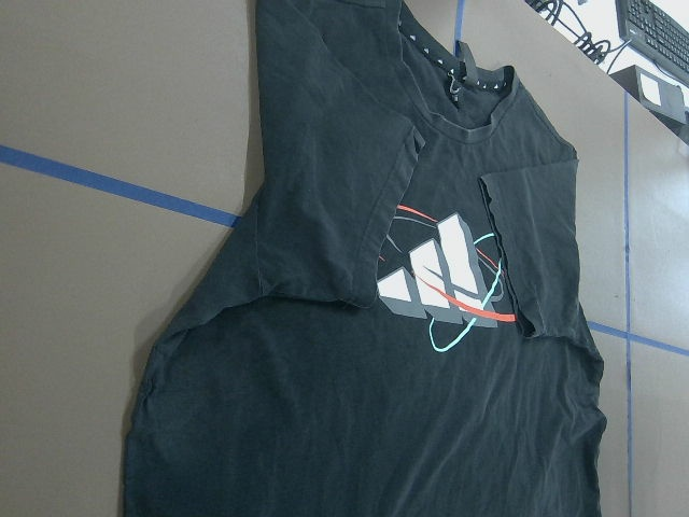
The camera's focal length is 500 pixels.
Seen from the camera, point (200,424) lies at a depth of 0.333 metres.
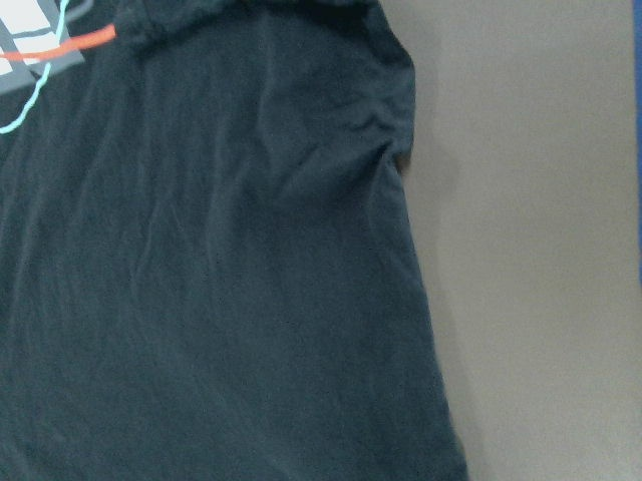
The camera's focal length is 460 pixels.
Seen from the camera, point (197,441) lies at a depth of 0.294 metres.
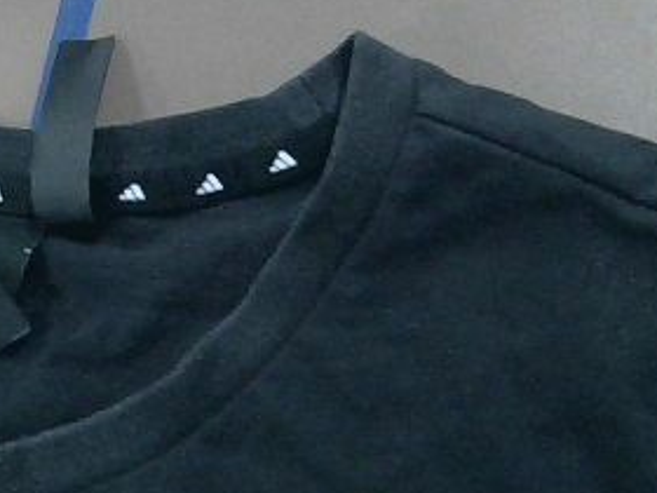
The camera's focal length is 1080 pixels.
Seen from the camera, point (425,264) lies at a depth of 0.258 metres.
